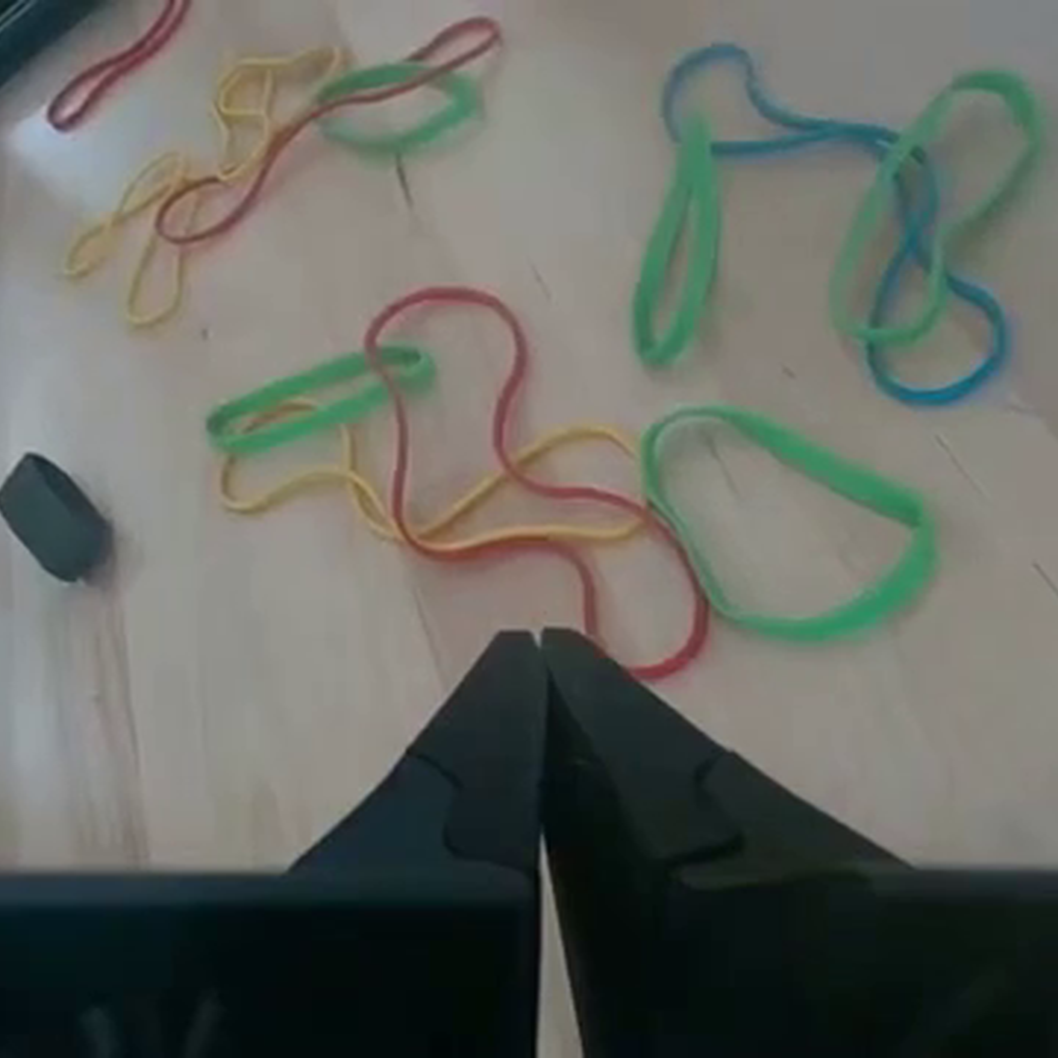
Question: Does the small black block at (45, 504) surpass 0.01 m in width?
Answer: Yes.

Question: Along the viewing direction, how far away is the small black block at (45, 504)? (in meters) Roughly is fine.
Answer: Approx. 0.31 m.

